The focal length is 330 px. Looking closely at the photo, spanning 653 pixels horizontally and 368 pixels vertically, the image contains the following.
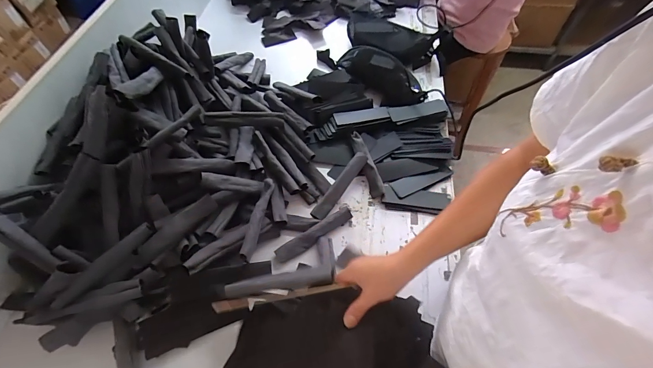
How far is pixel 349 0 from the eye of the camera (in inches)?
47.46

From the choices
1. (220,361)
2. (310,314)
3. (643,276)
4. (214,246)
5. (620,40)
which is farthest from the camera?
(214,246)

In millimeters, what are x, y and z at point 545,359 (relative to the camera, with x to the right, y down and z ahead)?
(148, 118, 220)

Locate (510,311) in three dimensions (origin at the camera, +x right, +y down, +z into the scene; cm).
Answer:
(14.6, 10.1, 25.9)

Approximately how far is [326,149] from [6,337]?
738mm

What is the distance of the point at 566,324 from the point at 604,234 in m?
0.07

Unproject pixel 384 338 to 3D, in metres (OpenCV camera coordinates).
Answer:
(0.082, 0.219, 0.461)

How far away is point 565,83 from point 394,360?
387 mm

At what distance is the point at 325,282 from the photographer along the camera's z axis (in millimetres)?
506

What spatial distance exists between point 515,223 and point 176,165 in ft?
2.04

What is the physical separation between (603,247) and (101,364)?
2.434ft

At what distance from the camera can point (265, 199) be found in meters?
0.70

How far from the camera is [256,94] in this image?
0.95m

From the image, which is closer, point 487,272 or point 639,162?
point 639,162

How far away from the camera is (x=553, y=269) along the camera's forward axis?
0.23 meters

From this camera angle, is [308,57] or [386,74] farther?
[308,57]

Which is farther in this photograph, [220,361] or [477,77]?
[477,77]

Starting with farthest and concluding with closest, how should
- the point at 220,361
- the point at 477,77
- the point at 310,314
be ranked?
the point at 477,77, the point at 220,361, the point at 310,314

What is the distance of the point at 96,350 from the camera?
59.3cm

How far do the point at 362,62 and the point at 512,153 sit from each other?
0.63 m

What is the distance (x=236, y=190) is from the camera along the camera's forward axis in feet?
2.31

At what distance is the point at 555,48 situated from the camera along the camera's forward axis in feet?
6.43

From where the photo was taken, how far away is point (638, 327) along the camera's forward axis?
176 mm
